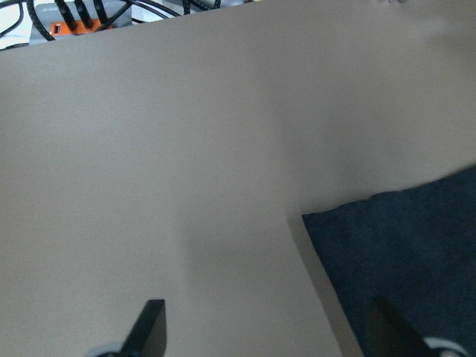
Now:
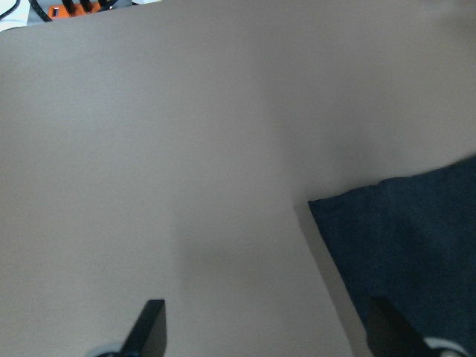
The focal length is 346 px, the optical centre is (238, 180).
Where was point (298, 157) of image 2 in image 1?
[292, 172]
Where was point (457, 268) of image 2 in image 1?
[445, 280]
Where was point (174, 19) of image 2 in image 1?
[172, 38]
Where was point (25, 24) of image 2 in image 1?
[28, 40]
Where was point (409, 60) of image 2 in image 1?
[400, 77]
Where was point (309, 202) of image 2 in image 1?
[303, 216]
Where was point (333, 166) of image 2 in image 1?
[326, 181]
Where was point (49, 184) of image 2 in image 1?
[52, 200]
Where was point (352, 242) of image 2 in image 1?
[343, 256]
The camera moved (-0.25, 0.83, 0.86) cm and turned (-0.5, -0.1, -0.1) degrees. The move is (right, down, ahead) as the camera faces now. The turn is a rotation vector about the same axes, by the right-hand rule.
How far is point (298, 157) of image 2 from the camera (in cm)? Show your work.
In image 1: (292, 172)
Lens distortion: small
Corrected for the turn = (292, 172) rotated by (0.5, 0.1, 0.1) degrees = (293, 169)
Parallax in y = 169 - 157 = 12 px
Pixels from centre = 169 - 180 = -11 px
Depth = (focal length * move down - pixels from centre * move ahead) / parallax = (346 * 0.83 - (-11) * 0.86) / 12 = (287.18 - (-9.46)) / 12 = 296.64 / 12 = 24.7 cm
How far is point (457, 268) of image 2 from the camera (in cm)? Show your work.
In image 1: (445, 280)
Lens distortion: small
Corrected for the turn = (445, 280) rotated by (0.5, 0.1, 0.1) degrees = (445, 277)
Parallax in x = 445 - 457 = -12 px
Pixels from centre = 445 - 238 = 207 px
Depth = (focal length * move right - pixels from centre * move ahead) / parallax = (346 * (-0.25) - 207 * 0.86) / (-12) = (-86.5 - 178.02) / (-12) = -264.52 / (-12) = 22.0 cm
